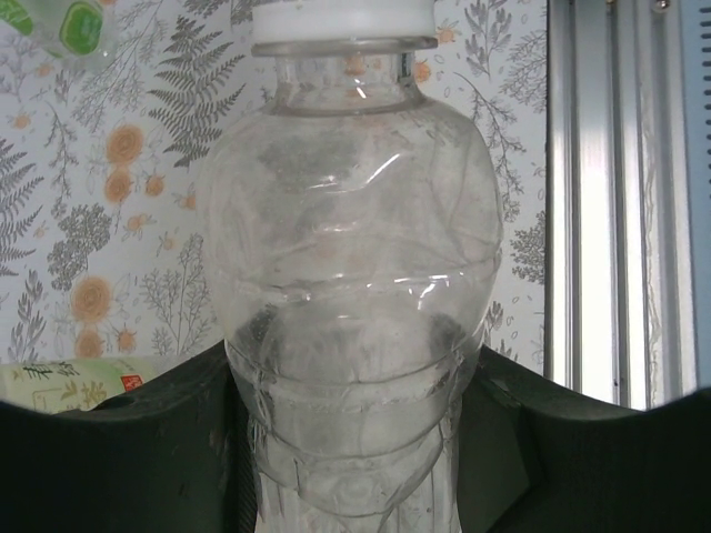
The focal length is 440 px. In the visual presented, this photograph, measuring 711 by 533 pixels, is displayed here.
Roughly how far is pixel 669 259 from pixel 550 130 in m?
0.123

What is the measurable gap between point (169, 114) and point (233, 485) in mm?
388

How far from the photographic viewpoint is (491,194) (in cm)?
31.5

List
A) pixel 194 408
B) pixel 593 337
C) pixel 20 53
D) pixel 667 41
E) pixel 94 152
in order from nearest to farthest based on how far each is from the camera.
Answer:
pixel 194 408 → pixel 593 337 → pixel 667 41 → pixel 94 152 → pixel 20 53

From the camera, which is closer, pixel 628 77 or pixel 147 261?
pixel 628 77

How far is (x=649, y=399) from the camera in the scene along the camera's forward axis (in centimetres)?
28.4

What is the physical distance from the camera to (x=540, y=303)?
0.308 m

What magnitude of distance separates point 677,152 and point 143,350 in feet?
1.441

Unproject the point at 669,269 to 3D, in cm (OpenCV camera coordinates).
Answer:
(21.7, 0.1, 29.4)

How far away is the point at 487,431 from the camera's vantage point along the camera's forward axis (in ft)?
0.270

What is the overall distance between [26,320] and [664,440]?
1.602ft

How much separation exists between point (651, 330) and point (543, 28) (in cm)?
24.2

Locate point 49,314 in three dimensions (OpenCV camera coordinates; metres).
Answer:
(-0.276, 0.043, 0.394)

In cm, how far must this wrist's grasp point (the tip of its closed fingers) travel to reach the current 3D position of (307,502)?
6.7

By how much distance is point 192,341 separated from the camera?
35.9cm

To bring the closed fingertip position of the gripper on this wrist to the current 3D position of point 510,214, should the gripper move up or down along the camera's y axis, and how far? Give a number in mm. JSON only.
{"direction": "up", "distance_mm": 58}

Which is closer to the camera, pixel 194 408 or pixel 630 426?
pixel 630 426

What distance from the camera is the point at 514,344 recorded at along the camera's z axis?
0.307 metres

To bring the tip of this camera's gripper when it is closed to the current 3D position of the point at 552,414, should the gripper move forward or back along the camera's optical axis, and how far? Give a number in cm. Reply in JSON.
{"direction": "back", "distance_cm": 8.7}

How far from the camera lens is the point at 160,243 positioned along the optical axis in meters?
0.381

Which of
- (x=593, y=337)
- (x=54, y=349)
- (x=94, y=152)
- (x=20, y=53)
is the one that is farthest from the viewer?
(x=20, y=53)

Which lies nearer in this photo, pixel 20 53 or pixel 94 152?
pixel 94 152

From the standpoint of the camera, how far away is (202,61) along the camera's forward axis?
40.5cm

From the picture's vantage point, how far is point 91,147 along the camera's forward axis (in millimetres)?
415

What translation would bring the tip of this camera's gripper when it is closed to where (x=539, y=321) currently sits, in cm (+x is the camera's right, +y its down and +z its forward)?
(13.2, 1.9, 15.7)

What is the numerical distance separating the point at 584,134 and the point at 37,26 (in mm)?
455

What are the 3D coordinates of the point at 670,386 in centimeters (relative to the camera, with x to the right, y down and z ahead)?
(20.9, 7.8, 28.2)
